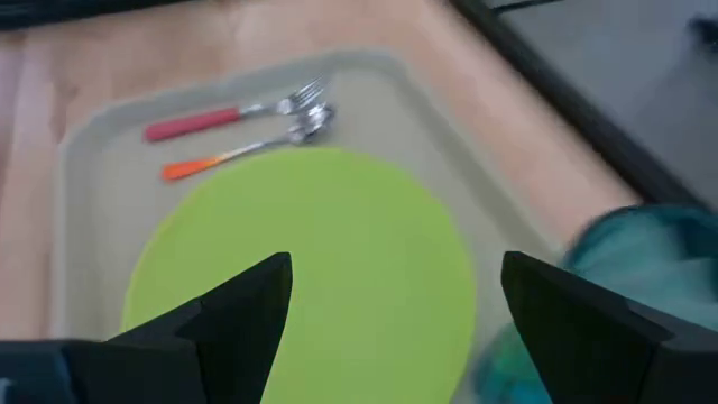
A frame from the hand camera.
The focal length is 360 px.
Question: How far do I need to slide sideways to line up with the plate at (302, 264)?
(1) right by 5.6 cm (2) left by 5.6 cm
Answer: (2) left by 5.6 cm

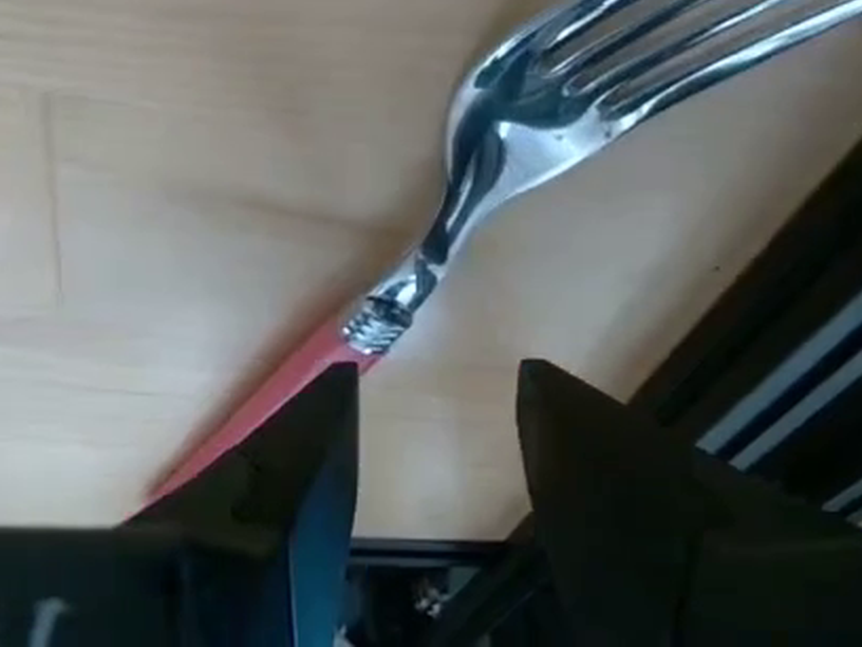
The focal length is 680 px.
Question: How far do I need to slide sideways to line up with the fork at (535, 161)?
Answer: right by 1.3 cm

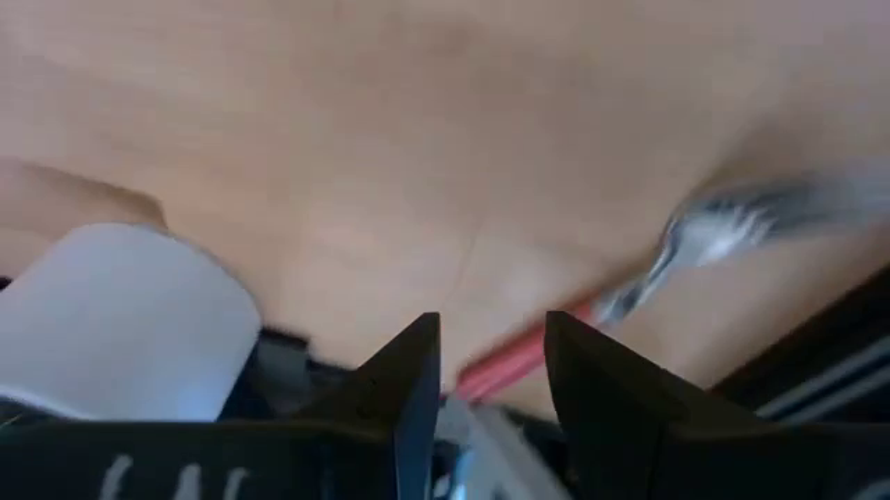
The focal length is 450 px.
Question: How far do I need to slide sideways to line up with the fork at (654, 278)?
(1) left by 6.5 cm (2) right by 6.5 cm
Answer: (2) right by 6.5 cm

